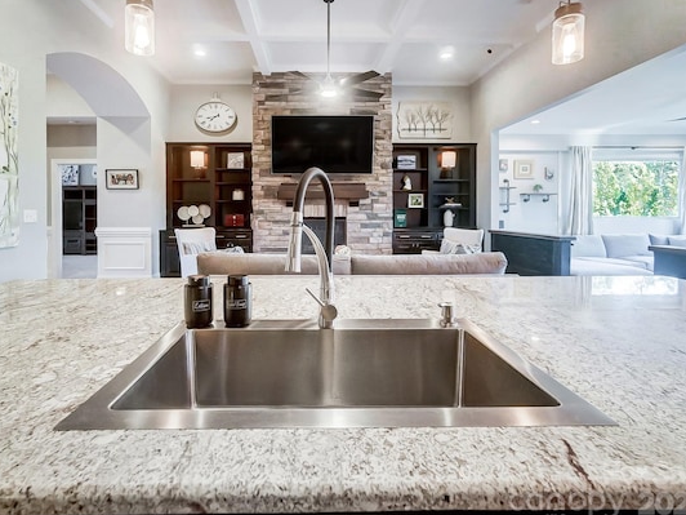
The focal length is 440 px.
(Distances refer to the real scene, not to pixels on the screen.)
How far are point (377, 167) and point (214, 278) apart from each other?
4538 millimetres

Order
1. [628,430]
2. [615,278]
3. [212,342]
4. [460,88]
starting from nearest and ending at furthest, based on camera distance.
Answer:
[628,430]
[212,342]
[615,278]
[460,88]

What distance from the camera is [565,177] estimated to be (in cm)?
818

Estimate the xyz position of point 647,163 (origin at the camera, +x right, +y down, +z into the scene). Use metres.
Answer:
(5.52, -1.70, 8.32)

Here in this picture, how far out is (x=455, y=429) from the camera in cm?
55

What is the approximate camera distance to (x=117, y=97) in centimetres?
509

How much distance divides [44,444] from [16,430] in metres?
0.07

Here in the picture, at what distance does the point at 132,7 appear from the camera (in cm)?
232

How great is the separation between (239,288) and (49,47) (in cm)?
352

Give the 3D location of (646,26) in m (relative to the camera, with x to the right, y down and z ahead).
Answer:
(2.20, -1.68, 3.35)

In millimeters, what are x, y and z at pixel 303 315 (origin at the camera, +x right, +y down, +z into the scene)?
(-106, 155, 1176)

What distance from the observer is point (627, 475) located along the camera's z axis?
463 millimetres

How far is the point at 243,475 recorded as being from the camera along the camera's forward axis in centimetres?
45

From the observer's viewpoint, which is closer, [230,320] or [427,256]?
[230,320]

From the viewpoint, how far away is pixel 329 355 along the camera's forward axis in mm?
1020

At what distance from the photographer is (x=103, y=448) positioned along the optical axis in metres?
0.49

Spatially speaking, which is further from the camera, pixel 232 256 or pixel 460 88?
pixel 460 88

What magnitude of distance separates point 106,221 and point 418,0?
455 cm

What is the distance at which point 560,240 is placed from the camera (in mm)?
4698

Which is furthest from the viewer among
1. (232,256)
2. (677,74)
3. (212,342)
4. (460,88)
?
(460,88)

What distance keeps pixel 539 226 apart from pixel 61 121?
8344 millimetres

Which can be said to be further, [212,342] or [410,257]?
[410,257]

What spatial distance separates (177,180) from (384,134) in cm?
307
